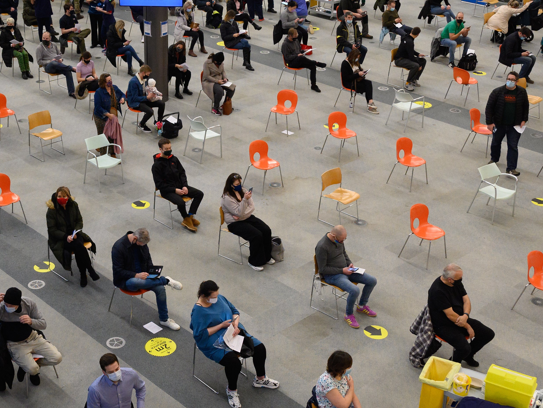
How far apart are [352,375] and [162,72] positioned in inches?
340

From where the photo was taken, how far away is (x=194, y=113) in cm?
1510

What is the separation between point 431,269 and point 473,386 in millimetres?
3273

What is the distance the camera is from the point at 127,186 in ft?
39.6

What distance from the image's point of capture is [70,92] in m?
15.6

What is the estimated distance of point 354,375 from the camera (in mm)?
8329

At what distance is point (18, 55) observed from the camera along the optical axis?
1628 centimetres

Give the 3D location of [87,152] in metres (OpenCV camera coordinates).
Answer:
(-3.08, -0.86, 13.08)

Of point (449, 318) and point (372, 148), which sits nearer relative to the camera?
point (449, 318)

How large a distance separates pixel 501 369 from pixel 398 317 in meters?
2.43

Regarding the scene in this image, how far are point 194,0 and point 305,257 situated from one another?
12099 millimetres

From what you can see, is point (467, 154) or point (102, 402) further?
point (467, 154)

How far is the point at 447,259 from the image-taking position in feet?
34.9

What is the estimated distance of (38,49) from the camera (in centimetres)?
1573

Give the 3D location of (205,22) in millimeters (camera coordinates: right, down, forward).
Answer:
(-1770, -4826, 21011)

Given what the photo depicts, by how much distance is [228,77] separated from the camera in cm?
1686

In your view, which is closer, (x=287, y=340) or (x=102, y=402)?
(x=102, y=402)

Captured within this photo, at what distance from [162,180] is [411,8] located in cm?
1441

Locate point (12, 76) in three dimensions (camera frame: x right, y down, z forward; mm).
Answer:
(-5604, -2761, 16717)

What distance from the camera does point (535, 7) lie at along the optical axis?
63.6 feet

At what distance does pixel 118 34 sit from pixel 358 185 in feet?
21.1

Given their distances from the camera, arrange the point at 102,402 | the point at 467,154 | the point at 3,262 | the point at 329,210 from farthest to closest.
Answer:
1. the point at 467,154
2. the point at 329,210
3. the point at 3,262
4. the point at 102,402

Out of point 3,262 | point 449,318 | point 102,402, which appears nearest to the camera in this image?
point 102,402
